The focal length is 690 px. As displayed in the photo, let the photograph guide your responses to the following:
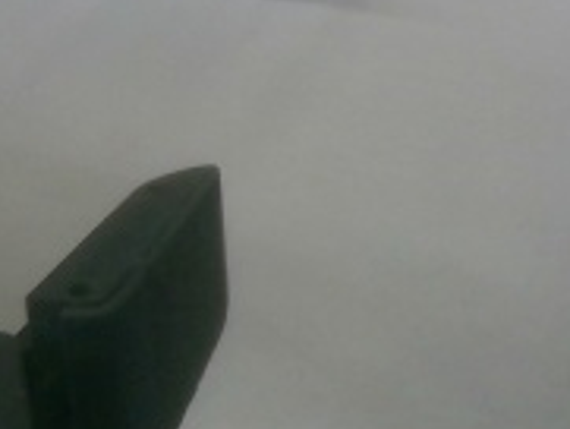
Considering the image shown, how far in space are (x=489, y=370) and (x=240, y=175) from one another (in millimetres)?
111

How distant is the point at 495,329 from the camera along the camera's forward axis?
17.5 cm

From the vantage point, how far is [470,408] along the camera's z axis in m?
0.165

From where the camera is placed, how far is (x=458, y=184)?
21.0 cm

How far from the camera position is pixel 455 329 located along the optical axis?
0.588 ft

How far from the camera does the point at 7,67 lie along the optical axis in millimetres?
331

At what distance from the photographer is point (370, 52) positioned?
0.866 ft

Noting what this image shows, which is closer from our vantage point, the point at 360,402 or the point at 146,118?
the point at 360,402

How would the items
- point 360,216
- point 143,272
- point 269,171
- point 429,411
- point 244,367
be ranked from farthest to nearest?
point 269,171 → point 360,216 → point 244,367 → point 429,411 → point 143,272

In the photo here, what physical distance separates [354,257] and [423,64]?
0.289ft

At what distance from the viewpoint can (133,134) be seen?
27.2 centimetres

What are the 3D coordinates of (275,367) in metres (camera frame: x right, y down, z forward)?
(-0.002, 0.041, 0.189)

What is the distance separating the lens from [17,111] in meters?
0.304

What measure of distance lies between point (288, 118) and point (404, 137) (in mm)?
47

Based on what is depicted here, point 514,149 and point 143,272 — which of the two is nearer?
point 143,272

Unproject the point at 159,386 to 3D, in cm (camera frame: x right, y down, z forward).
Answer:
(-1.3, 1.8, 7.8)

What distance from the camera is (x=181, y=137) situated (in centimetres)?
26.3

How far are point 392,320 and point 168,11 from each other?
20.3cm

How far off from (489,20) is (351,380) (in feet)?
0.504

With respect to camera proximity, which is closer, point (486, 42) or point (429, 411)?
point (429, 411)

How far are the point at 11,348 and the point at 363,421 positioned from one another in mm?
118

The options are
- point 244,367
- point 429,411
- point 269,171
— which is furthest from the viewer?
point 269,171

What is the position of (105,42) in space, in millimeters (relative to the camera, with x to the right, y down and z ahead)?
(-80, -78, 321)
